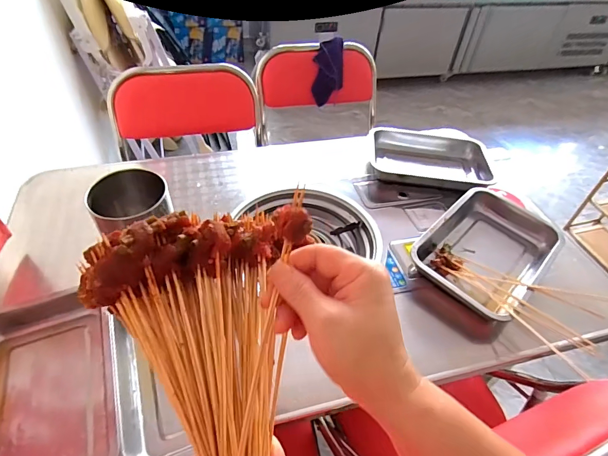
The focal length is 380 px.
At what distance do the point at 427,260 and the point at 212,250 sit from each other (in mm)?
594

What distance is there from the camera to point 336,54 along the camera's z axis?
1.18 meters

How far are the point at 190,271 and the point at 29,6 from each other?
95.9 cm

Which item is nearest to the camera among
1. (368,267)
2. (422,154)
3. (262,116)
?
(368,267)

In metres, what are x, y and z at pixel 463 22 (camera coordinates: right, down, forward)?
(1.013, -1.306, 2.385)

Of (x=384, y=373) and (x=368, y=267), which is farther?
(x=368, y=267)

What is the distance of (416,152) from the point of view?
1.06 m

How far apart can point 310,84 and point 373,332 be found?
1129 millimetres

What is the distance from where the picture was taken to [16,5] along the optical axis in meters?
0.84

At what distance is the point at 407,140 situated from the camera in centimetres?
104.1

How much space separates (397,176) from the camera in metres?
0.96

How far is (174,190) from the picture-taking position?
90.4 centimetres

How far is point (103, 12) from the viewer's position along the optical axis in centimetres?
137.7

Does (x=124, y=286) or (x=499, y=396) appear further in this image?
(x=499, y=396)

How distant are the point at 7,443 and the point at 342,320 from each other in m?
0.57

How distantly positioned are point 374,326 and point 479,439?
0.10m

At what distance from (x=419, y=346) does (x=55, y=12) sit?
4.903ft

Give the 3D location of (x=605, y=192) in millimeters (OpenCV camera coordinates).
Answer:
(1628, -190, 2027)

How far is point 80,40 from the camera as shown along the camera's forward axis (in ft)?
4.34

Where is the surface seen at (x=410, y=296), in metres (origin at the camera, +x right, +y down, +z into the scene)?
(0.223, 0.143, 0.786)

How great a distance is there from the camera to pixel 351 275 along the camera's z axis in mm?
243

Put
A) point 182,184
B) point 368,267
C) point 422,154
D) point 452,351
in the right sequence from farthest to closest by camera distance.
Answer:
point 422,154 > point 182,184 > point 452,351 > point 368,267

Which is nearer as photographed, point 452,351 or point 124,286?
point 124,286
